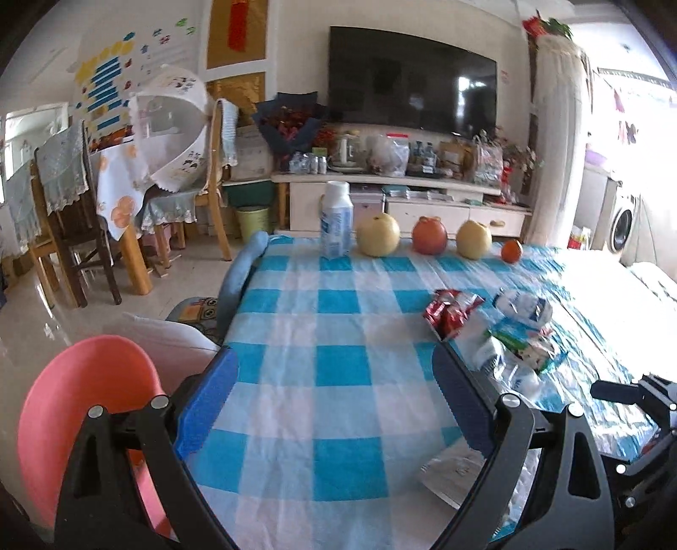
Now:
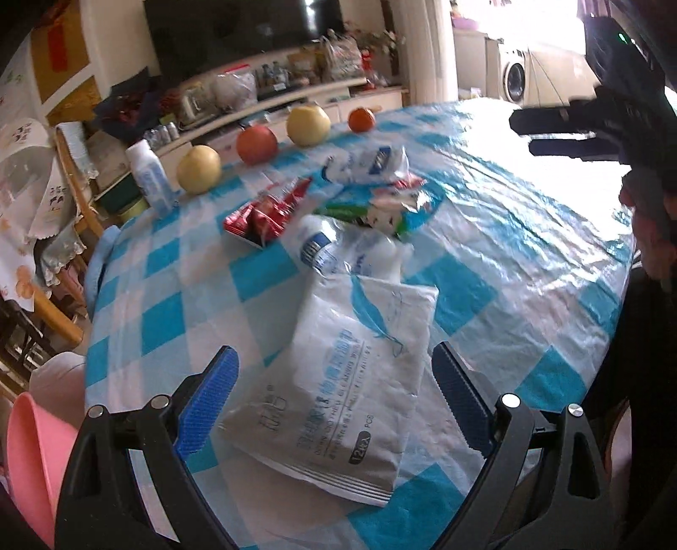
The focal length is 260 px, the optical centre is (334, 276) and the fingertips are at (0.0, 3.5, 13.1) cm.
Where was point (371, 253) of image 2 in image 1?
[524, 380]
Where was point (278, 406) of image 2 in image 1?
[472, 462]
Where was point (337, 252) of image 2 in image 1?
[504, 372]
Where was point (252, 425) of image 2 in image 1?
[449, 471]
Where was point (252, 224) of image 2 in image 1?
[442, 321]
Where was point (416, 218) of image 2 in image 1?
[552, 364]
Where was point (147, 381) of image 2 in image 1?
[321, 412]
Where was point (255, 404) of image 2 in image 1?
[458, 458]
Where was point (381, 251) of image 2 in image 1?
[530, 381]
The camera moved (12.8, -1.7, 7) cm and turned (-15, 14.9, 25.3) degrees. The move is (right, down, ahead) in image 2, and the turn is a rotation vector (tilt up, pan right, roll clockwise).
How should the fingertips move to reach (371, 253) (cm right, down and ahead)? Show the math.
Match in image 1: (524, 380)
Lens distortion: too large to triangulate
Depth by eye ≈ 18.9 cm
Right of the camera = (x - centre x) × depth / focal length = (371 - 334) × 18.9 / 260 = 2.7 cm
Down from the camera = (y - centre y) × depth / focal length = (253 - 276) × 18.9 / 260 = -1.7 cm
From the fingertips = (right, down, depth) - fingertips = (2.7, -1.7, 18.9) - (0.0, 3.5, 13.1) = (2.7, -5.2, 5.8) cm
Is that point where the fingertips would close? no
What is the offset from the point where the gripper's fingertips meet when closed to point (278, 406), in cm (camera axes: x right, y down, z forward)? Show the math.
Match in image 1: (472, 462)
Lens distortion: too large to triangulate
Depth by eye ≈ 11.6 cm
Right of the camera ≈ -2.8 cm
Down from the camera ≈ 6.5 cm
From the fingertips = (right, down, depth) - fingertips = (-2.8, 6.5, 11.6) - (0.0, 3.5, 13.1) = (-2.8, 3.0, -1.5) cm
Is that point where the fingertips would close? no
